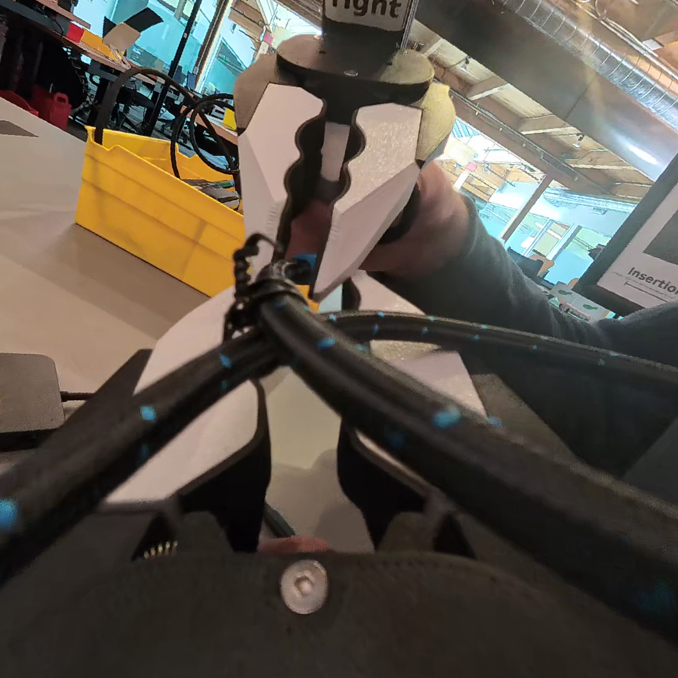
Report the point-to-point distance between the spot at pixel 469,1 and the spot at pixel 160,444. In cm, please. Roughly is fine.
469 cm
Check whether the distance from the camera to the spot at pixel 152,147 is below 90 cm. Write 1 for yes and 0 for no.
1
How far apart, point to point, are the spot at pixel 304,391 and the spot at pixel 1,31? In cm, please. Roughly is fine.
375 cm
